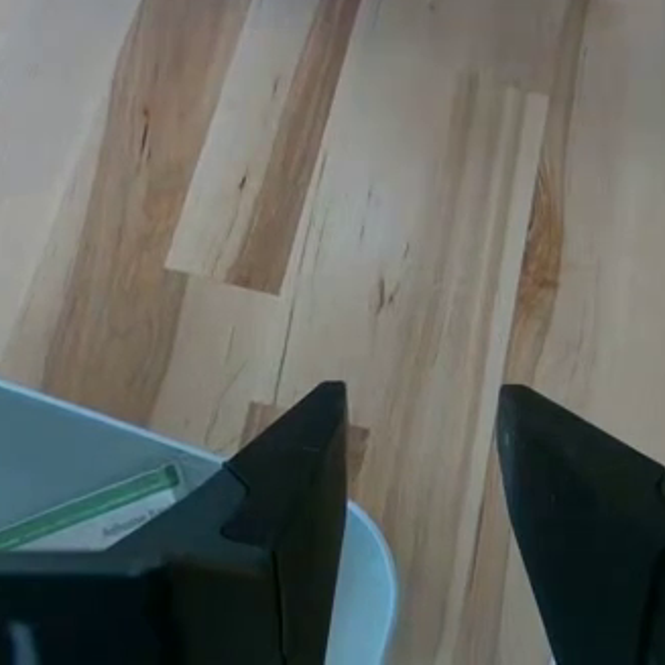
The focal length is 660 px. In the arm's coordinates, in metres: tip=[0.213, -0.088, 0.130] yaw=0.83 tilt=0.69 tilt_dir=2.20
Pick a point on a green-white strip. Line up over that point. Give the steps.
Green-white strip: at (66, 523)
Going straight down, the gripper lands at: (345, 476)
Error right in the picture ≈ -0.091 m
Error up in the picture ≈ -0.016 m
Picture right, in the arm's axes = (cos(yaw), sin(yaw)) = (cos(0.83), sin(0.83)) = (0.675, 0.738)
Picture up, in the arm's axes = (-sin(yaw), cos(yaw)) = (-0.738, 0.675)
Move = error right × picture right + error up × picture up = -0.091 × (0.675, 0.738) + (-0.016) × (-0.738, 0.675) = (-0.050, -0.078) m
Target = tip + move = (0.213, -0.088) + (-0.050, -0.078) = (0.163, -0.166) m
Length of the move = √((-0.050)² + (-0.078)²) = 0.093 m
Already lined up (within 0.02 m)? 0.093 ≥ 0.02, so no
